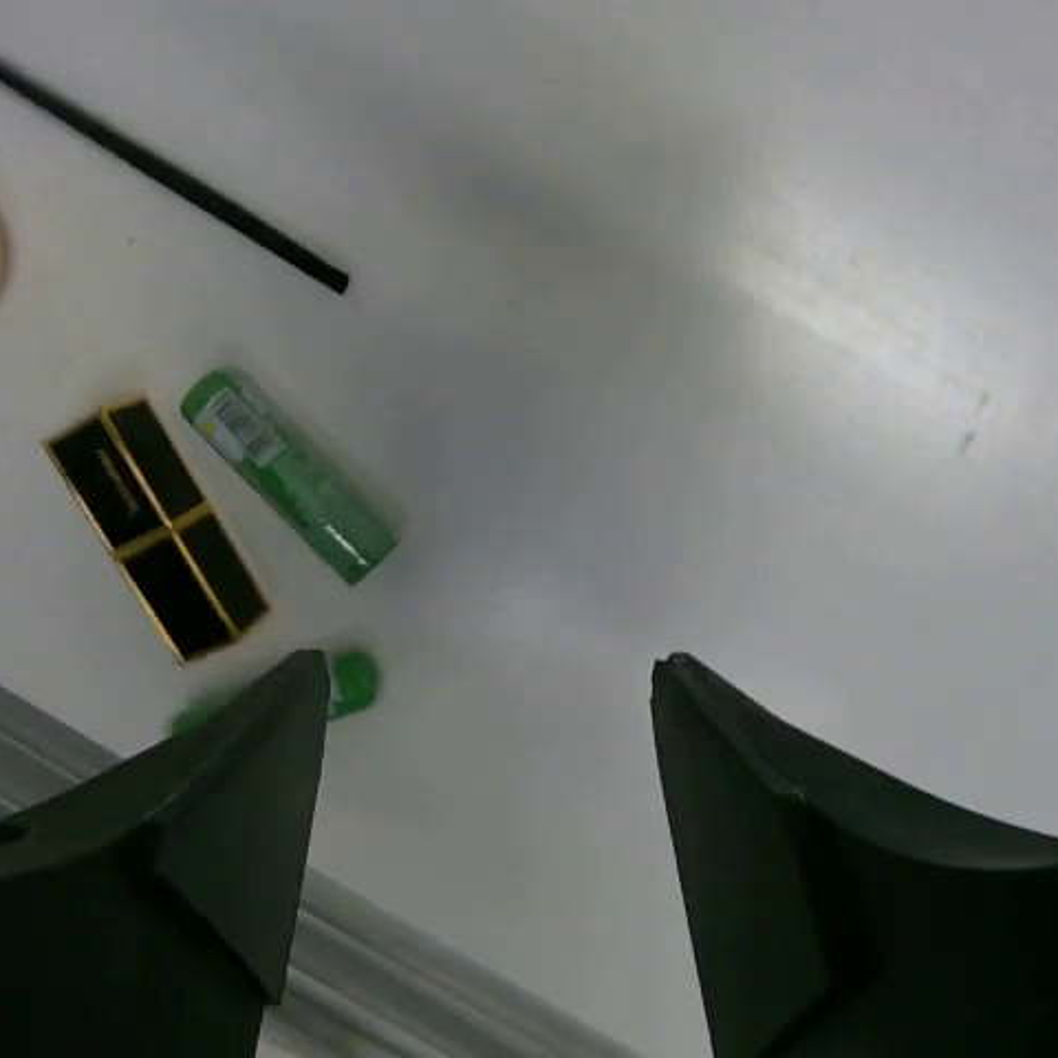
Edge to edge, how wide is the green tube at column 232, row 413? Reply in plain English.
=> The green tube at column 232, row 413 measures 2.0 centimetres across.
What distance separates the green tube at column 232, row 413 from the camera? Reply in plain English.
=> From the lens, the green tube at column 232, row 413 is about 22.9 centimetres away.
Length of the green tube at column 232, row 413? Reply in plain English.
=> The true length of the green tube at column 232, row 413, not its pixel size, is 6.7 centimetres.
